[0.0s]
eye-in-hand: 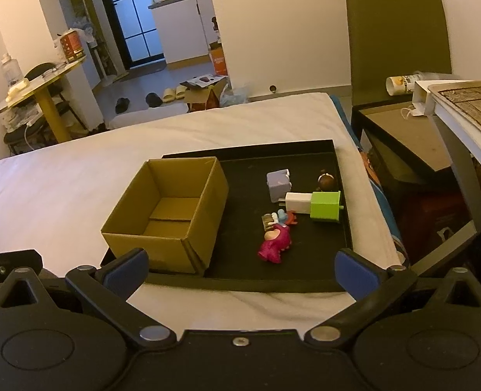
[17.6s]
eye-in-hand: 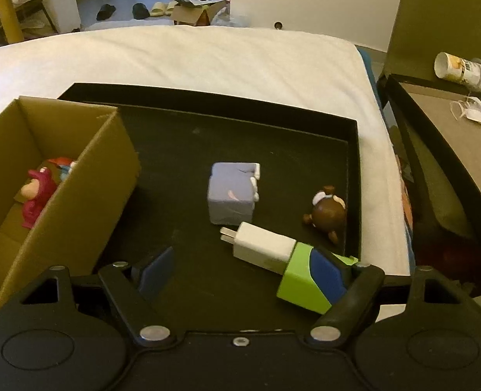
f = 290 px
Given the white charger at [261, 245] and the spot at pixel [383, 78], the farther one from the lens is the spot at pixel [383, 78].
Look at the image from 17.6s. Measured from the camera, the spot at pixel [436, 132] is 12.6in away.
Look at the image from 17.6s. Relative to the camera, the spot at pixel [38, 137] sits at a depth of 10.4in.
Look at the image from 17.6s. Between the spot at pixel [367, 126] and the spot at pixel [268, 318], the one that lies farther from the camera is the spot at pixel [367, 126].
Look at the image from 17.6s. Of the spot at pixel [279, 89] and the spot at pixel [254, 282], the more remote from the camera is the spot at pixel [279, 89].
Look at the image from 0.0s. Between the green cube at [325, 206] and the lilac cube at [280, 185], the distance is 3.7in.
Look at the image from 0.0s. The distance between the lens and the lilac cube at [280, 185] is 19.4in.
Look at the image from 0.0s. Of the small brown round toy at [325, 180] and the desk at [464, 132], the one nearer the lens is the desk.
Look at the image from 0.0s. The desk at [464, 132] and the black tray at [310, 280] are 10.3in apart.
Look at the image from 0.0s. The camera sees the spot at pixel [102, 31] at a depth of 105.0in.
